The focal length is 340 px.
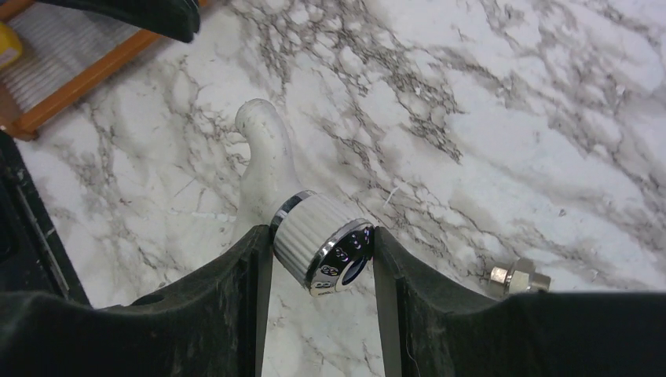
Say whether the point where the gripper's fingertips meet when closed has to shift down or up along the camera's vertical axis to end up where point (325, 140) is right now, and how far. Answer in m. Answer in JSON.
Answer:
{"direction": "up", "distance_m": 0.071}

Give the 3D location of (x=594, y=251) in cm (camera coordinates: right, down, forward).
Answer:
(23.5, 5.5, 30.4)

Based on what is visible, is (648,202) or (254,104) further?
(648,202)

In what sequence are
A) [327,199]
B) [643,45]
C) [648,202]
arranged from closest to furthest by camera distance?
[327,199], [648,202], [643,45]

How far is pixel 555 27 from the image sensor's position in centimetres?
37.4

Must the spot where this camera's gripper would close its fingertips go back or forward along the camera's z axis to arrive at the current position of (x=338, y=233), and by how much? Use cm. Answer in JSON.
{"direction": "back", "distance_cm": 2.3}

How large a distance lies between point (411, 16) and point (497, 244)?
0.272 metres

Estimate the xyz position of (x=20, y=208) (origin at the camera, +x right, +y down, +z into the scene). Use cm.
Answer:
(-34.7, 2.0, 37.2)

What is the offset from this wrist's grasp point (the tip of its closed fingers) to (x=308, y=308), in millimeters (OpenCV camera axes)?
(-19, 89, 164)

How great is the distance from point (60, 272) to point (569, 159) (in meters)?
0.525

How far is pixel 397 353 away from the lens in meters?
0.087

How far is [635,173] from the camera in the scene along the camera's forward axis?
0.321 m

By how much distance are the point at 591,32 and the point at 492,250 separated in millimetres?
271

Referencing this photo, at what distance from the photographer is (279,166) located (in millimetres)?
148

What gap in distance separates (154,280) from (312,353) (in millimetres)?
171

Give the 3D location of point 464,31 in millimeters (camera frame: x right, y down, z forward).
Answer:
(146, -180, 382)

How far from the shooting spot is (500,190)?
0.328m

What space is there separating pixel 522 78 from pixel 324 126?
0.711 feet

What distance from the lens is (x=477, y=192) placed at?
0.329 meters

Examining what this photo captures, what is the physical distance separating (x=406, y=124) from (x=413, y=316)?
0.309 metres

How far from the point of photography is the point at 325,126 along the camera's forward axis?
363 millimetres

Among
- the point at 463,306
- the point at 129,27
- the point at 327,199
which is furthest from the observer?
the point at 129,27

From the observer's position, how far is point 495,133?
344 millimetres

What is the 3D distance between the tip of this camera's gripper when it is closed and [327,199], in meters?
0.017

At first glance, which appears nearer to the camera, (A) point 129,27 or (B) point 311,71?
(B) point 311,71

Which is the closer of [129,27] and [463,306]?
[463,306]

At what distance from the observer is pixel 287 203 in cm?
14.0
